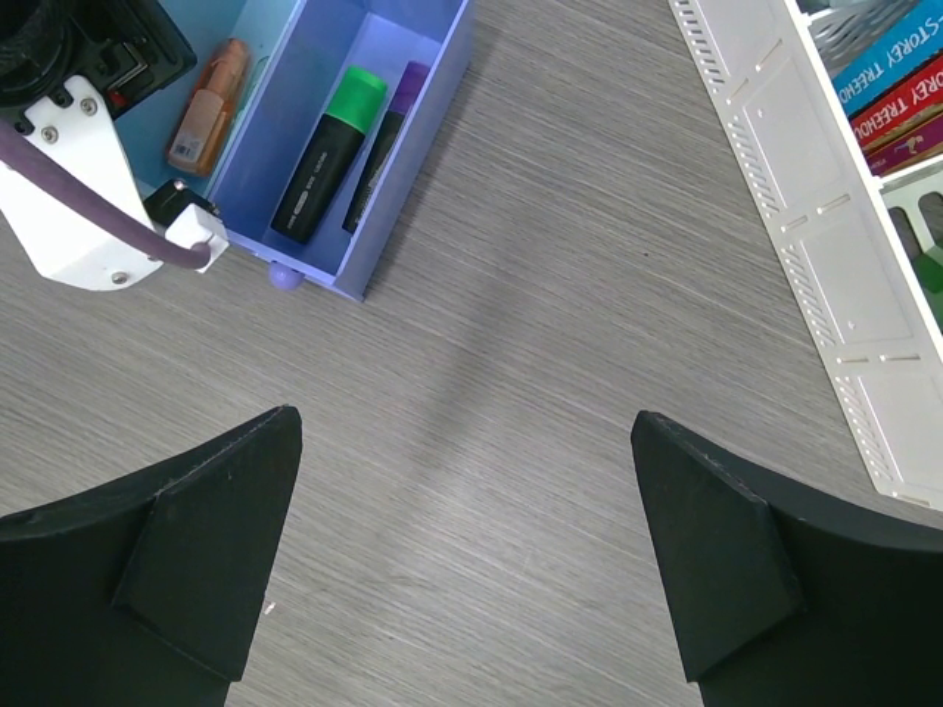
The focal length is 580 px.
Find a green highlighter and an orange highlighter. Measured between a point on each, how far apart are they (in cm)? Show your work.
Green highlighter: pixel (348, 118), depth ≈ 32.8 cm
Orange highlighter: pixel (204, 125), depth ≈ 33.5 cm
Gap across the image ≈ 8.6 cm
Depth gap = 33.5 − 32.8 = 0.7 cm
Distance = √(gap across the image² + depth gap²) = √(8.6² + 0.7²) = 8.6 cm
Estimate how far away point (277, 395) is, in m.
0.343
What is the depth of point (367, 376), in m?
0.343
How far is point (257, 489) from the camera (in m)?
0.120
